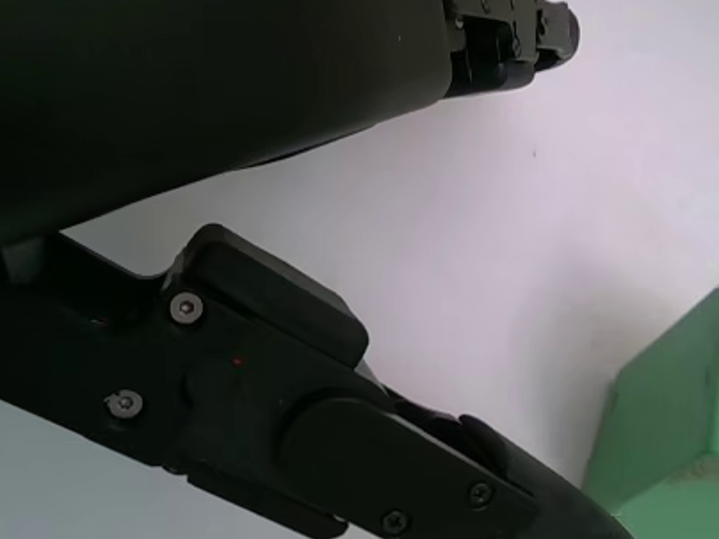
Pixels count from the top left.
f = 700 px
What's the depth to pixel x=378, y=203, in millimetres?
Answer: 204
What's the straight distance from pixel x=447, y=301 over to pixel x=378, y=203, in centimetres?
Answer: 3.6
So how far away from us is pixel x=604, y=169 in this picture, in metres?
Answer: 0.245
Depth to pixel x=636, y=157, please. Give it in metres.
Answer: 0.254
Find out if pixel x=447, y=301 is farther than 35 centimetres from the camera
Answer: no
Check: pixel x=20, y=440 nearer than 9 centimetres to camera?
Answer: no
